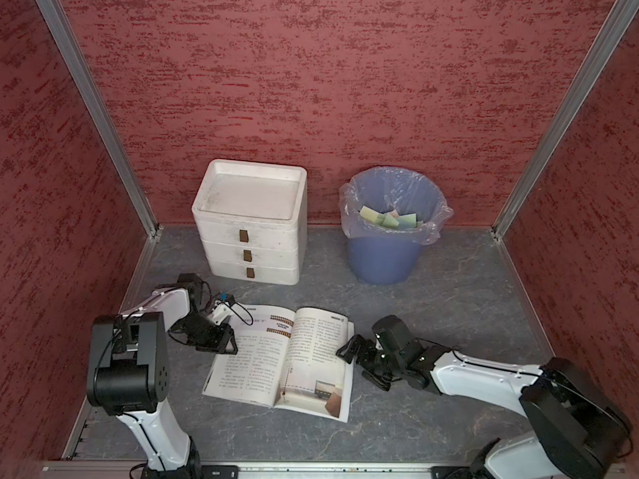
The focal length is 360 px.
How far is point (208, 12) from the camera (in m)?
0.778
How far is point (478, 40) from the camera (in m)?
0.817
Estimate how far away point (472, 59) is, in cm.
85.1
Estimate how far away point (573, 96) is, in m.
0.894
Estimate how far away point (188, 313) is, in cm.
71.2
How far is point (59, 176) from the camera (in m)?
0.813
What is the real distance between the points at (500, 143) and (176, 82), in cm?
87.8
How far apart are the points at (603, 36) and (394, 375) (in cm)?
87.1
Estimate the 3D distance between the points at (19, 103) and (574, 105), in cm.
124.7
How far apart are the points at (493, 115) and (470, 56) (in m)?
0.185
